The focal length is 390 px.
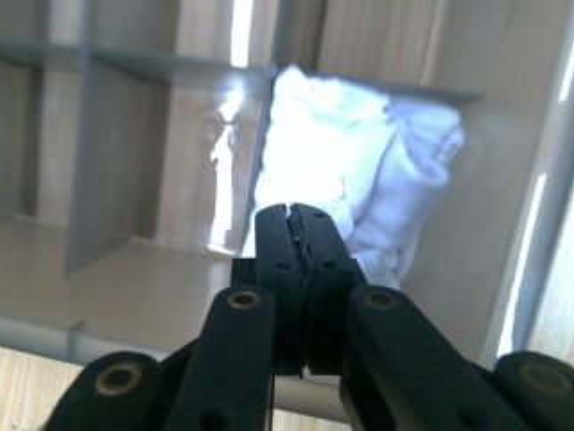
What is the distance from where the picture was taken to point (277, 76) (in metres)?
0.113

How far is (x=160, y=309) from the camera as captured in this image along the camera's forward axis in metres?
0.117

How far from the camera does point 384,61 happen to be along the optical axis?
15.4 cm

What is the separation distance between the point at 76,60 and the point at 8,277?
80 millimetres

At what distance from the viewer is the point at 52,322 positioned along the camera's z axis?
9.7 cm

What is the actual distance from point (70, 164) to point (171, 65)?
80 mm

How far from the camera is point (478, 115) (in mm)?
118

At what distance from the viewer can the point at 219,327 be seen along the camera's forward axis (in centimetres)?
6.3

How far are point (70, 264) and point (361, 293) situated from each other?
10.1 cm

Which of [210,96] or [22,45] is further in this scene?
[210,96]

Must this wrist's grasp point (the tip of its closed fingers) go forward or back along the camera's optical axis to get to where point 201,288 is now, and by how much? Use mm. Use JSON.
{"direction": "forward", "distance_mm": 25}

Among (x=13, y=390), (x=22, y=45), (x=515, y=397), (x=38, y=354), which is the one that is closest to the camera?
(x=515, y=397)

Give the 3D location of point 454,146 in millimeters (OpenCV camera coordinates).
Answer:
(47, -20, 116)

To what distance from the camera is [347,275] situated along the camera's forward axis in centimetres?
7.8

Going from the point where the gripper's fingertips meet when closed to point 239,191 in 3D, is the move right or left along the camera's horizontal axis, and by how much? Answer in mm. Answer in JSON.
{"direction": "left", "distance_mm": 19}

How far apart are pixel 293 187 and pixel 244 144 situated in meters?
0.065

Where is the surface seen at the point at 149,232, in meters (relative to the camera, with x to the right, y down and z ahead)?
(-0.062, 0.008, 0.170)

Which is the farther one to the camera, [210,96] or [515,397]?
[210,96]

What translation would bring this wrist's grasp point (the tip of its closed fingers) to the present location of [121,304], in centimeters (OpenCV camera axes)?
(-4.9, 2.0, 0.1)

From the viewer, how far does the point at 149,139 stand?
0.537 ft

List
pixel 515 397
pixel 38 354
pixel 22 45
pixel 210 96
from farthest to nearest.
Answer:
1. pixel 210 96
2. pixel 22 45
3. pixel 38 354
4. pixel 515 397

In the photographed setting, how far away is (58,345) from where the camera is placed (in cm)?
9.5

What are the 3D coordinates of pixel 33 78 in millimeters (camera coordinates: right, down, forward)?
(-113, -61, 162)

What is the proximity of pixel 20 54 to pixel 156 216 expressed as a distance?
8.1cm

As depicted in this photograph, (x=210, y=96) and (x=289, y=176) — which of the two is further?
(x=210, y=96)

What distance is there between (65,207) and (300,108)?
0.125 meters

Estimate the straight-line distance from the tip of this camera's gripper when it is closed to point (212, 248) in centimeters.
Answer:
6.5
